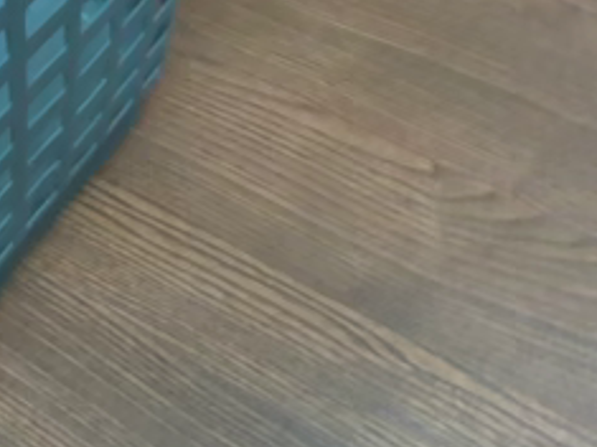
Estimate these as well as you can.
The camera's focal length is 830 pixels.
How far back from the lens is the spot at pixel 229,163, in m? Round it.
0.48 m.
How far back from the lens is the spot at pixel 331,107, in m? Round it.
0.52 m.
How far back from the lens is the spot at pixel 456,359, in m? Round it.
0.42 m.
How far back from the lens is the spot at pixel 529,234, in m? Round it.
0.48 m.
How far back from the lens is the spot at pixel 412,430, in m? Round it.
0.39 m.
